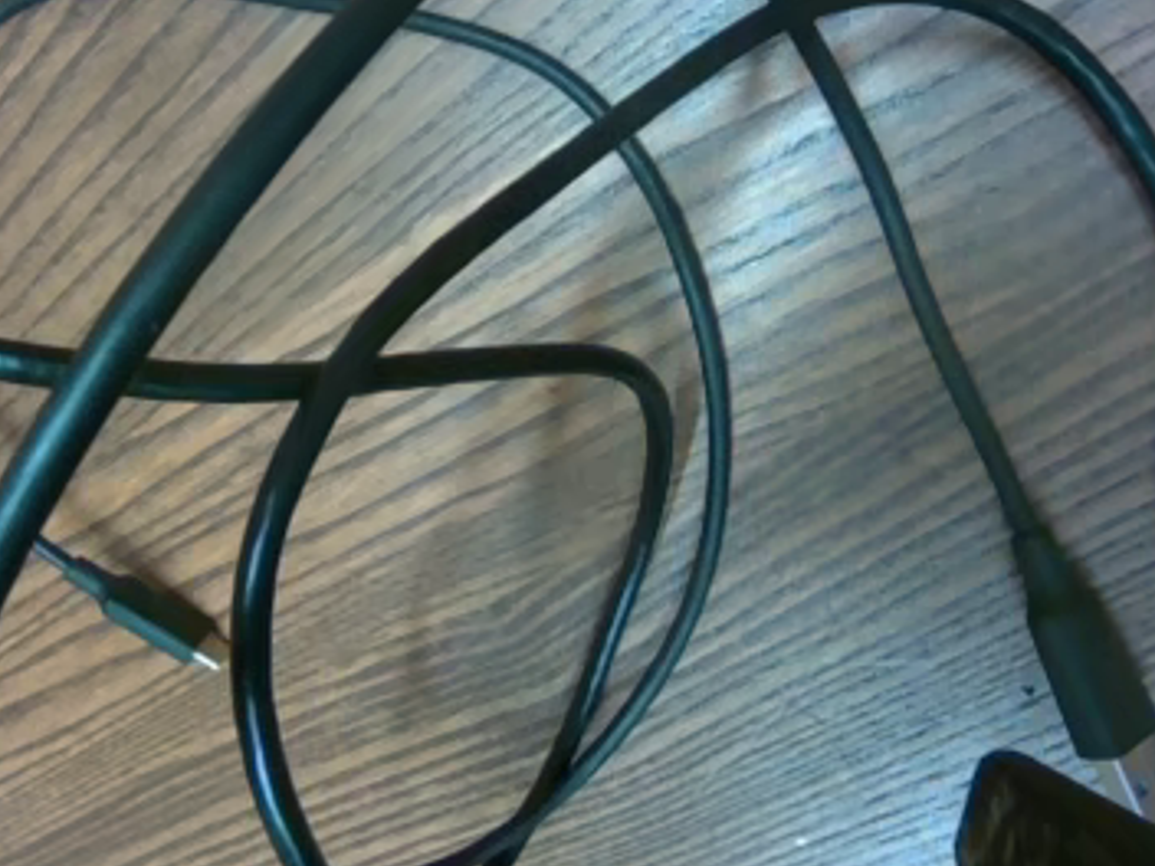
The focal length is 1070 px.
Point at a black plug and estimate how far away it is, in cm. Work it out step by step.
Position in the image: (1094, 677)
Edges: (1053, 693), (1131, 658)
Size in the image = √((1131 − 1053)² + (693 − 658)²) = 85 px
True size ≈ 1.4 cm
Distance = focal length × true size / size in the image = 1070 × 1.4 / 85 = 17.6 cm
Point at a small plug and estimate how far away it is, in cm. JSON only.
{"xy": [139, 608], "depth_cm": 24.3}
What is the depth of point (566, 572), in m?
0.214
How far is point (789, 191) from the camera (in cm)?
18.7
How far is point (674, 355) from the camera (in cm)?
19.9
